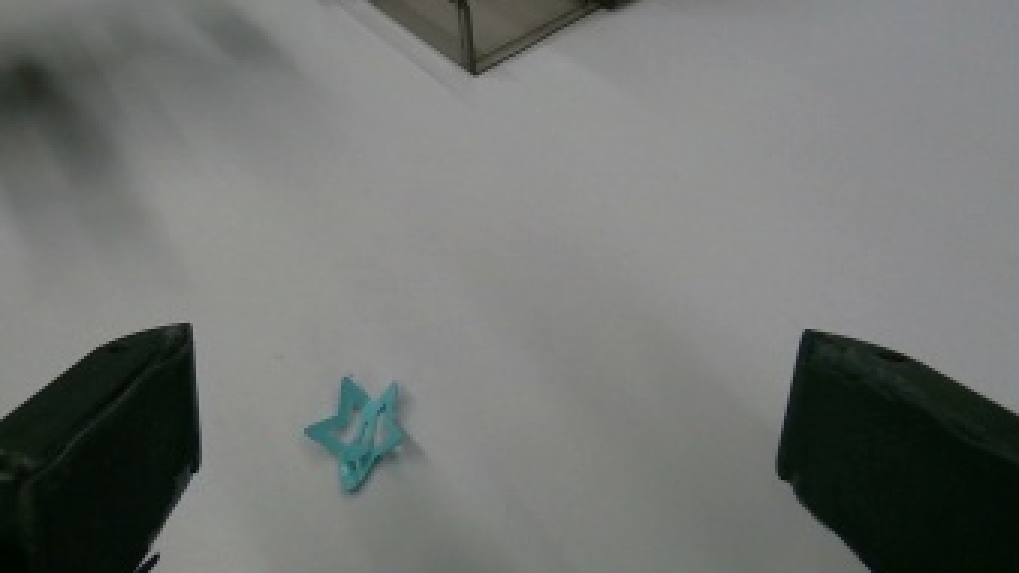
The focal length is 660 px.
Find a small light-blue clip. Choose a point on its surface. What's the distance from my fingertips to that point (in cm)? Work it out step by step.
Where the fingertips would meet: pixel (472, 339), depth: about 11.2 cm
Small light-blue clip: pixel (357, 450), depth: about 16.6 cm
Forward = object depth - fingertip depth = 16.6 - 11.2 = 5.4 cm
Right of the fingertips: about -2.5 cm
Down from the fingertips: about 3.1 cm
Straight-line distance = sqrt(forward^2 + right^2 + down^2) = sqrt(5.4^2 + (-2.5)^2 + 3.1^2) = 6.7 cm
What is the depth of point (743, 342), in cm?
17.6
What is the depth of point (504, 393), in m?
0.175
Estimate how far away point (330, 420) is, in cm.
17.4
